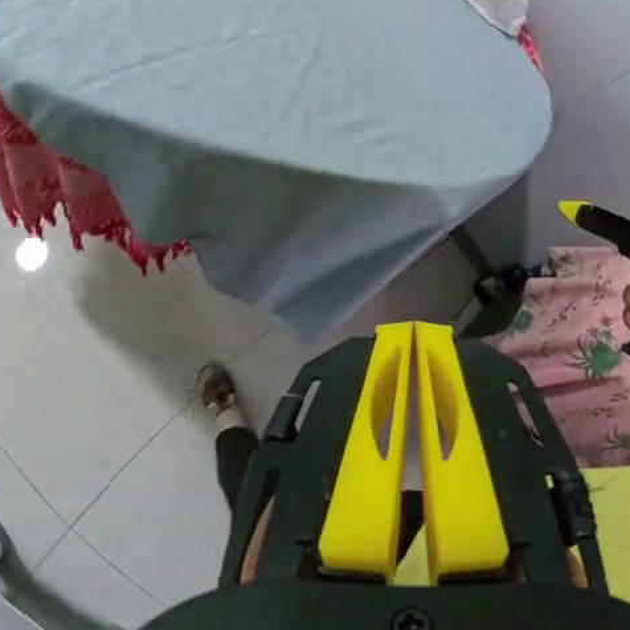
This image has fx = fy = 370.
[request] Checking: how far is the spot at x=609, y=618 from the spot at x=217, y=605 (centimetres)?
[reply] 6.3
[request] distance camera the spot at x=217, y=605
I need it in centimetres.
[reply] 5.0
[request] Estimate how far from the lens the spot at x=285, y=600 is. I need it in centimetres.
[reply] 4.9
